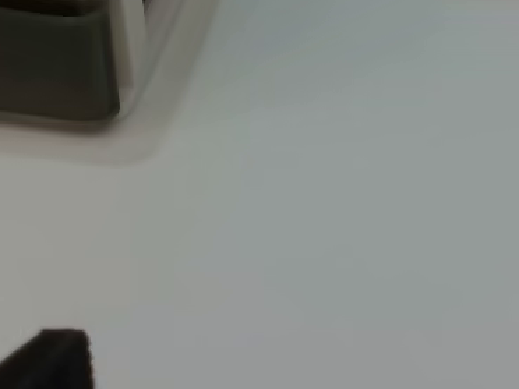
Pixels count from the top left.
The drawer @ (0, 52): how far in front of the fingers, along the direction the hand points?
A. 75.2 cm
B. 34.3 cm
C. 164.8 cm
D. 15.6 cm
B
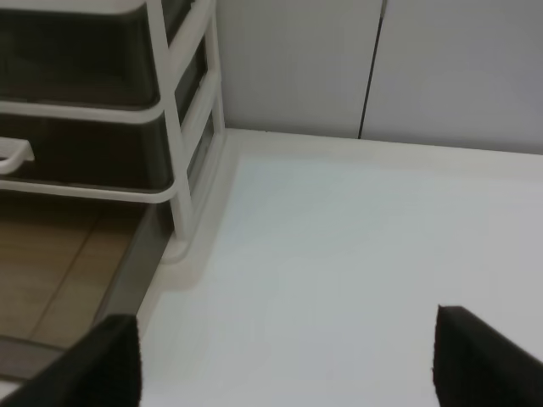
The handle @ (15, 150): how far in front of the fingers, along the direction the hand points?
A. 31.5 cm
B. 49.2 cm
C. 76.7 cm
A
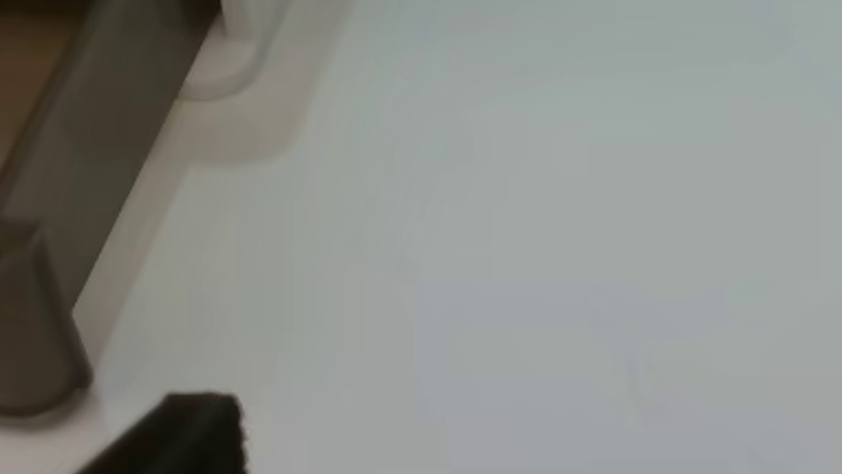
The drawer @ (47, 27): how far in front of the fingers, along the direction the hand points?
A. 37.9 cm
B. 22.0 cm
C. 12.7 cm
A
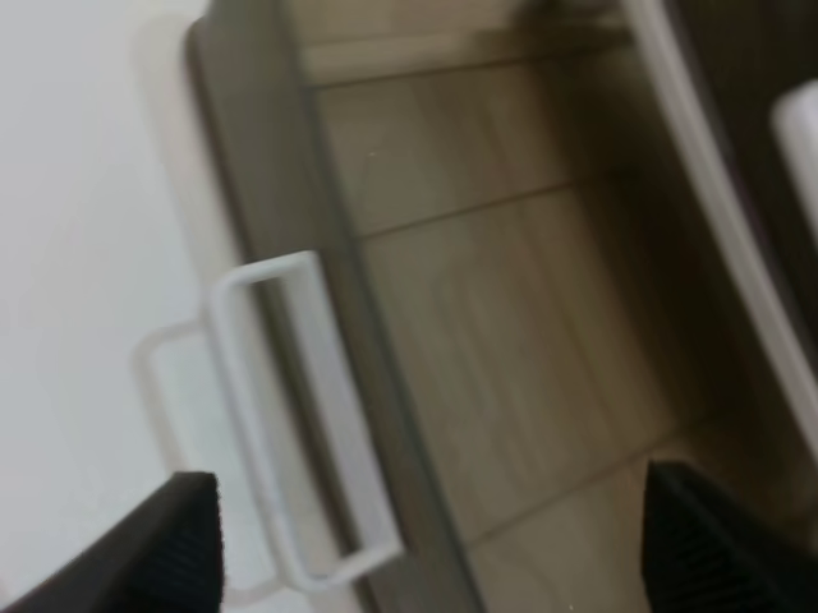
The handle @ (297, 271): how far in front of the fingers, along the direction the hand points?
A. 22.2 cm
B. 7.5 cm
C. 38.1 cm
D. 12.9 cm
D
